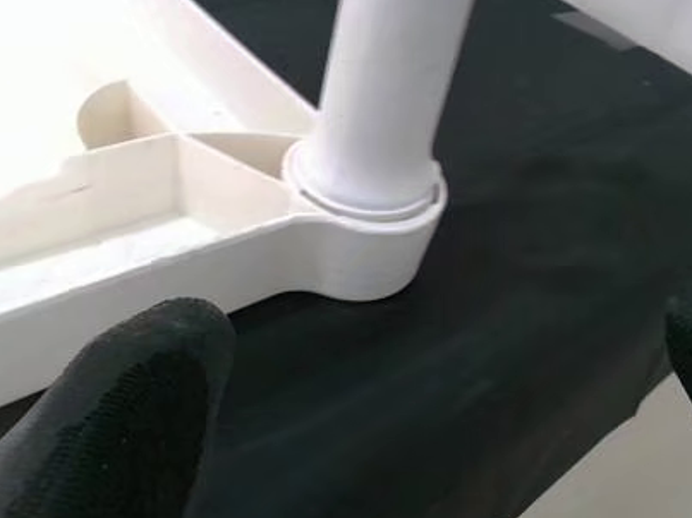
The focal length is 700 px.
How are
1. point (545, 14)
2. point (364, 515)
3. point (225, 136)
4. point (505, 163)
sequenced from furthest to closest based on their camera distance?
point (545, 14) > point (505, 163) > point (225, 136) > point (364, 515)

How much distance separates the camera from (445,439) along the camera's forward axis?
0.231 meters

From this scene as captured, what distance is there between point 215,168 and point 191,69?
102mm

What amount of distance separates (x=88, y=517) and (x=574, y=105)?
39.6 centimetres

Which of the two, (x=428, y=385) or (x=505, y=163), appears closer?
(x=428, y=385)

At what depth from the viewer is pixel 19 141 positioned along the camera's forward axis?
0.873 ft

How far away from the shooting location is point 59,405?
0.238ft

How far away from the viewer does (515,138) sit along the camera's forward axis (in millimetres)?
361

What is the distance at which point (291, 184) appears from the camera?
0.232 m

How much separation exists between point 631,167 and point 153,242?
25.5 cm

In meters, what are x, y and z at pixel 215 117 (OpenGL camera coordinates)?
(-0.056, 0.062, -0.308)

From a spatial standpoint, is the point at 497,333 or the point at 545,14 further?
the point at 545,14

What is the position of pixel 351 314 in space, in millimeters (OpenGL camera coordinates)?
(2, -19, -245)

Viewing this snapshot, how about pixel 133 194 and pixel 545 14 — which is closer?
pixel 133 194

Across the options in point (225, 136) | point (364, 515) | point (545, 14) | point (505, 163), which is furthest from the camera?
point (545, 14)

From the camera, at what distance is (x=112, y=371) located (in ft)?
0.254

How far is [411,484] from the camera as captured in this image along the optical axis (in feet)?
0.736

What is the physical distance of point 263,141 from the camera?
0.243 metres

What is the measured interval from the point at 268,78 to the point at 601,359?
18.0 cm

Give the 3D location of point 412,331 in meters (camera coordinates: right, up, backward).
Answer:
(0.024, -0.025, -0.246)

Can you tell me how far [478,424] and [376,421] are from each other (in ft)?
0.143

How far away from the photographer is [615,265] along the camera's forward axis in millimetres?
300

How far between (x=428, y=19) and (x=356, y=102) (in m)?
0.033
